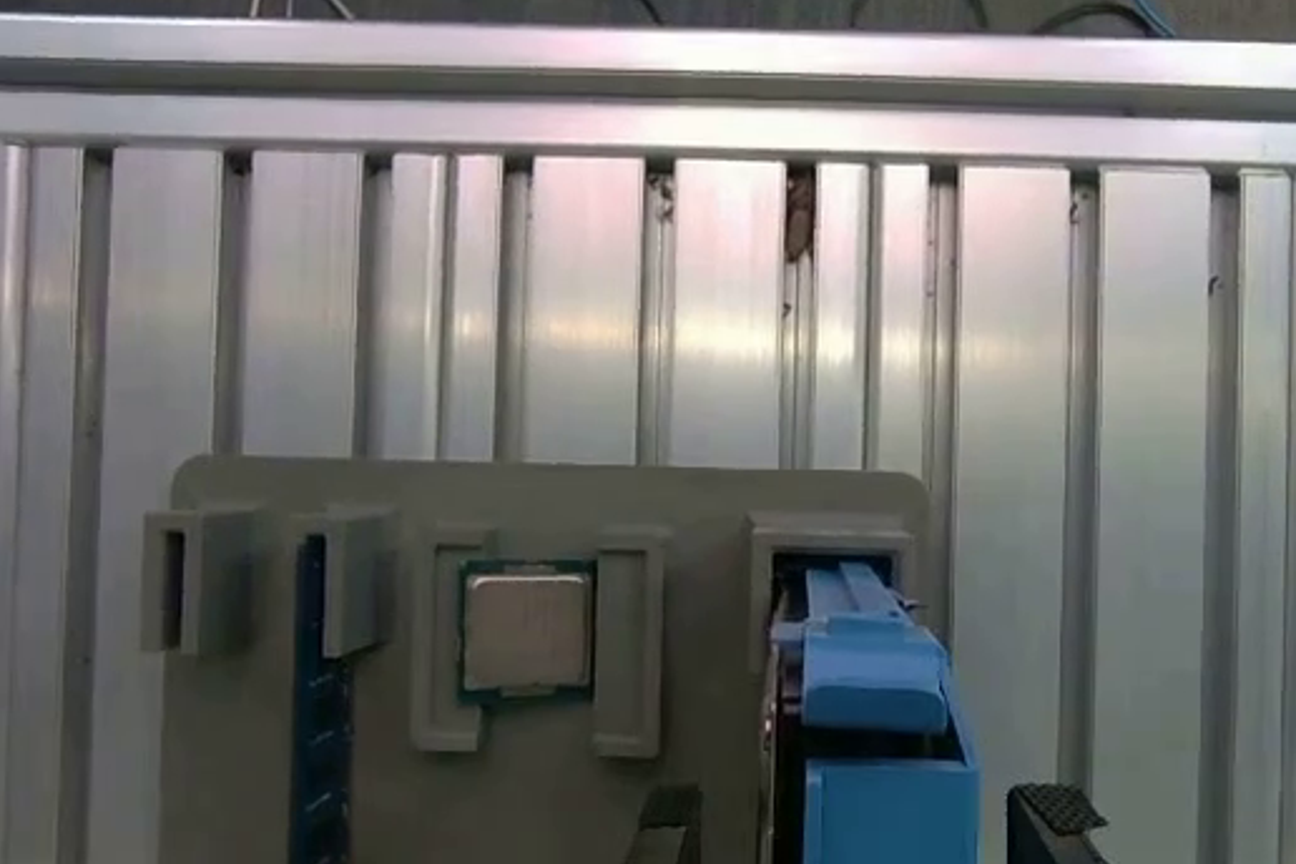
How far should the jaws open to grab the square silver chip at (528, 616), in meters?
0.032 m
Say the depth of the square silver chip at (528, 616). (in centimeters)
25.8 cm
